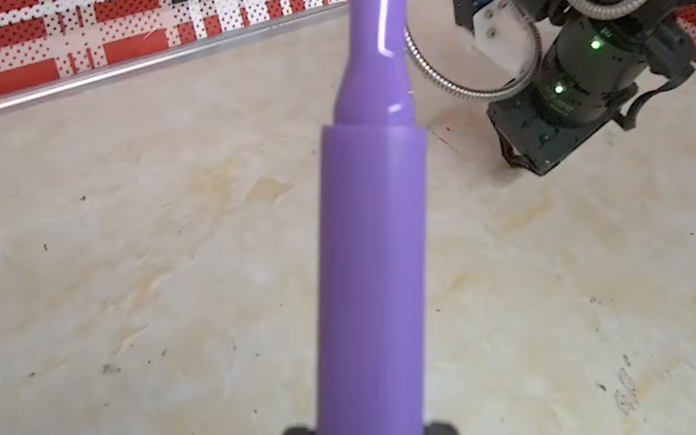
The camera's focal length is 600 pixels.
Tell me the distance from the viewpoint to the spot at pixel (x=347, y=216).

7.3 cm

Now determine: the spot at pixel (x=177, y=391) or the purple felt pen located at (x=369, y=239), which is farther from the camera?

the spot at pixel (x=177, y=391)

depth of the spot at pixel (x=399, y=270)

7.4 cm

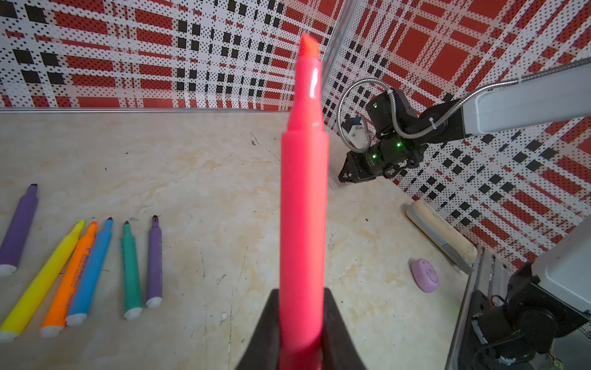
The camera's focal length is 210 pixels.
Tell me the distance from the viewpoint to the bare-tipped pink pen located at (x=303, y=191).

5.7 cm

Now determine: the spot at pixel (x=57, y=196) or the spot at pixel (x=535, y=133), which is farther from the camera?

the spot at pixel (x=535, y=133)

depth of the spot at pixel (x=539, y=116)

27.1 cm

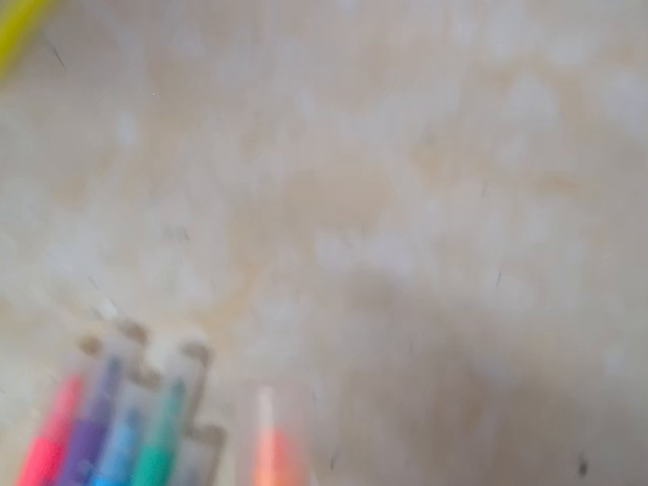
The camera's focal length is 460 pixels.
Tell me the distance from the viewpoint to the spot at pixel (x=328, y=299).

20.6 cm

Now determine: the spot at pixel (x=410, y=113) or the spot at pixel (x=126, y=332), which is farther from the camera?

the spot at pixel (x=410, y=113)

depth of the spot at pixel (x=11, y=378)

19.5 cm

